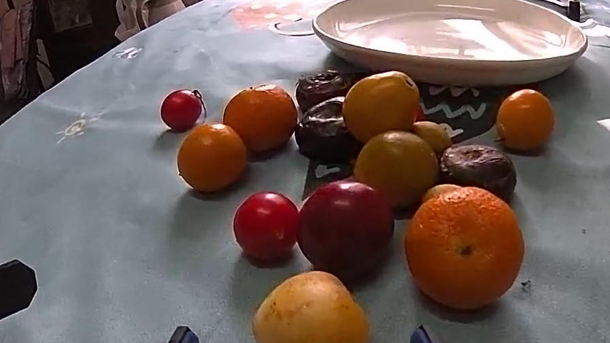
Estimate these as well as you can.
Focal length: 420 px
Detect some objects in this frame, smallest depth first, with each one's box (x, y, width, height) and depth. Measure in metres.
red cherry tomato: [233, 192, 66, 70], 0.178 m
dark dried fruit: [440, 145, 77, 56], 0.184 m
dark dried fruit: [295, 97, 67, 67], 0.233 m
dark dried fruit: [295, 70, 65, 42], 0.285 m
red cherry tomato: [160, 89, 45, 43], 0.295 m

